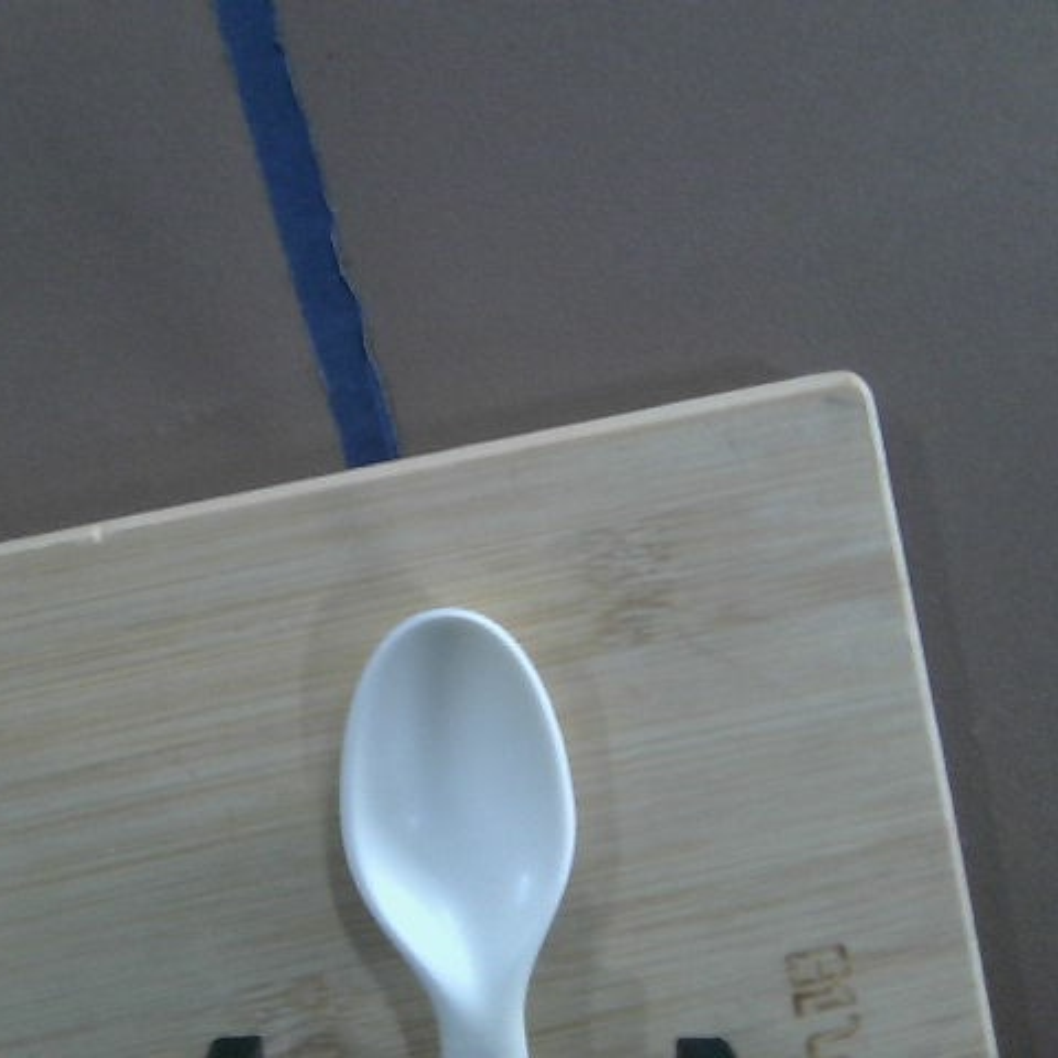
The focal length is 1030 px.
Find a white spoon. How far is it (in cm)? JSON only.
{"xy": [452, 787], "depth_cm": 14.9}
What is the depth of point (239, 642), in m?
0.153
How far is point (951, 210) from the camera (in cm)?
17.2
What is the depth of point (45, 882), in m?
0.153
